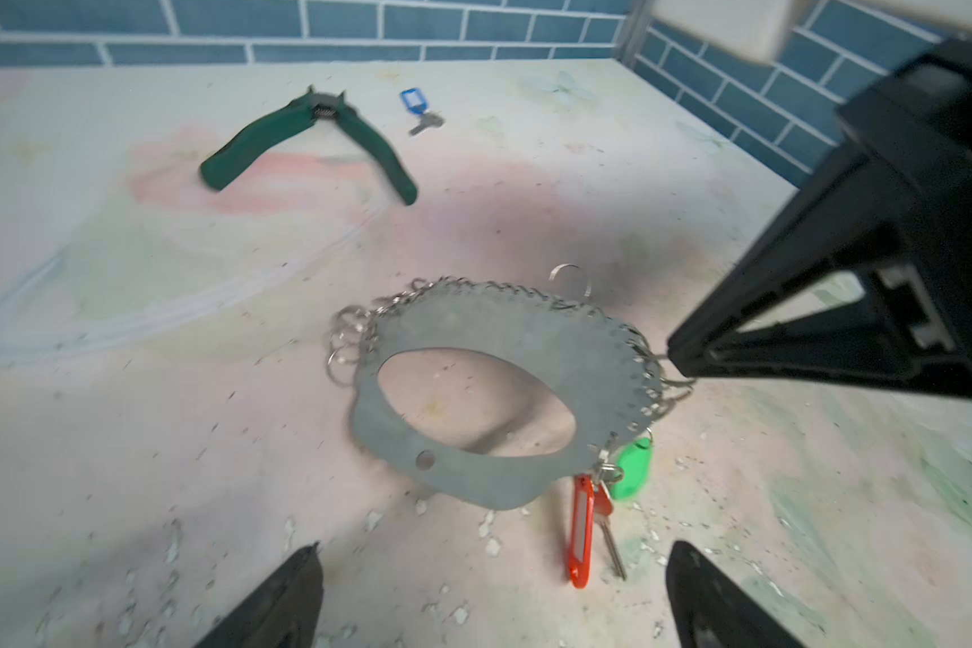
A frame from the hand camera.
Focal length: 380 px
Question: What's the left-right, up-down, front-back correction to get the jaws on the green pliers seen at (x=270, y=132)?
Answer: left 18.2 cm, up 9.1 cm, forward 30.3 cm

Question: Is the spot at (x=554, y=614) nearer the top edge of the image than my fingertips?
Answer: no

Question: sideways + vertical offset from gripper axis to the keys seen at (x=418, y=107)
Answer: left 7.4 cm, up 11.5 cm

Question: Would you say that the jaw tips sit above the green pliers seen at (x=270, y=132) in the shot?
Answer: no

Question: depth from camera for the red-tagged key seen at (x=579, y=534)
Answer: about 18.8 cm

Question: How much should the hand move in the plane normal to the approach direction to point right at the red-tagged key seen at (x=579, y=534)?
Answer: right 4.6 cm, down 7.6 cm

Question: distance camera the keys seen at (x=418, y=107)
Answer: about 41.9 cm

